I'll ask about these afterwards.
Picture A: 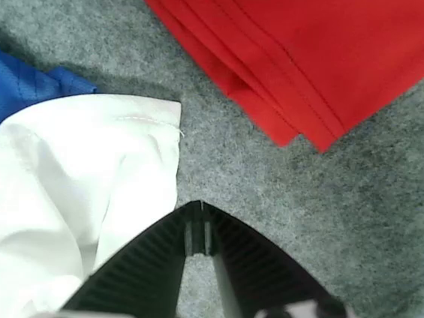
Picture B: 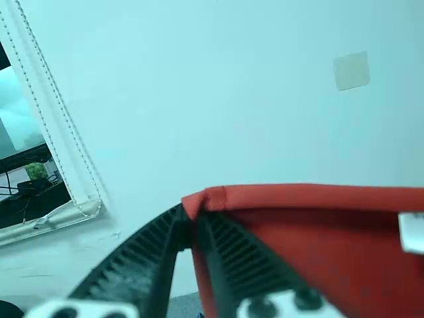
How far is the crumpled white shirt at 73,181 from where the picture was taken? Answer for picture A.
It's about 171 millimeters away.
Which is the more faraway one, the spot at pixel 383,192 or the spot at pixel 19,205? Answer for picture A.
The farther one is the spot at pixel 383,192.
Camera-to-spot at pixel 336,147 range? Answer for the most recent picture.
575 millimeters.
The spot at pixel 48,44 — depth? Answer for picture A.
The spot at pixel 48,44 sits about 158 millimeters away.
